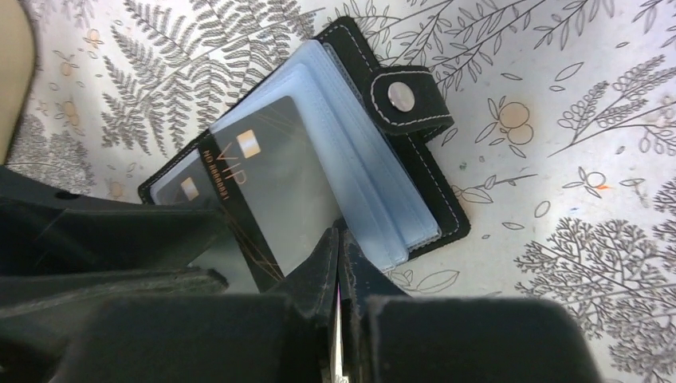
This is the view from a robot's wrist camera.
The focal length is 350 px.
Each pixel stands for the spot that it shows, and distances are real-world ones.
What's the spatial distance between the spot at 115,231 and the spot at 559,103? roughly 19.6 centimetres
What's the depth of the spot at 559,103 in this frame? roughly 12.2 centimetres
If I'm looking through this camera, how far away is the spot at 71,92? roughly 21.4 centimetres
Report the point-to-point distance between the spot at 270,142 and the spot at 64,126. roughly 16.6 centimetres
